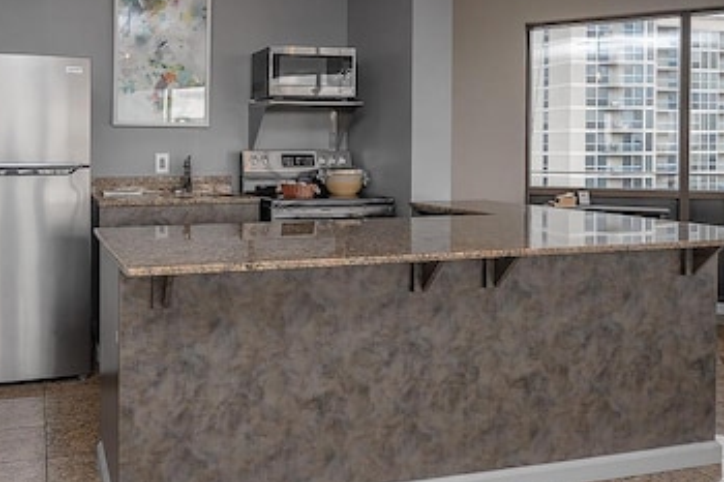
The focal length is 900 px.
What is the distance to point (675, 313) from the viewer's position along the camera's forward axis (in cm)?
328

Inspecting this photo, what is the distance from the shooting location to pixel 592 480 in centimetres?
314

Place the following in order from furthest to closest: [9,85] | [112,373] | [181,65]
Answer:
[181,65], [9,85], [112,373]

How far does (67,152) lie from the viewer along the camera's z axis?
4394 millimetres

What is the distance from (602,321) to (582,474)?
53cm

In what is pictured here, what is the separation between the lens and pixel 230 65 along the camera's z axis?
5.47 meters

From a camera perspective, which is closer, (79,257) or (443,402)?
(443,402)

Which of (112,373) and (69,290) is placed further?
(69,290)

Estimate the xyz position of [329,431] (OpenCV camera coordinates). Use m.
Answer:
(-0.10, 0.59, 2.82)

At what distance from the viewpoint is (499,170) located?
7.00 m

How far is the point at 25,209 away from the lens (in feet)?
14.3

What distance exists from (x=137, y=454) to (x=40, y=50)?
3272mm

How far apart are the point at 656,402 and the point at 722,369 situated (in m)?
1.74

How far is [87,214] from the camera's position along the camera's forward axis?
446cm

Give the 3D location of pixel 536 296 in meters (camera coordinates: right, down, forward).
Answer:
(0.59, 0.19, 3.07)

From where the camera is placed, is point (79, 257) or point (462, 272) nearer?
point (462, 272)

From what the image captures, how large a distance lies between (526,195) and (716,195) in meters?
1.37

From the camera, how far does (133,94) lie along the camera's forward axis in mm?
5275

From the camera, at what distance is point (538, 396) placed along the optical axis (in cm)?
309

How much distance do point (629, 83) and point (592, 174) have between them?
2.36ft

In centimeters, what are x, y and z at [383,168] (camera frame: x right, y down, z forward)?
(13, -42, 523)

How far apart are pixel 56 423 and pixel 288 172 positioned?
2.24 meters

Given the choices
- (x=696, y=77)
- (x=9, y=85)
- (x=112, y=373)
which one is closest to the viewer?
(x=112, y=373)
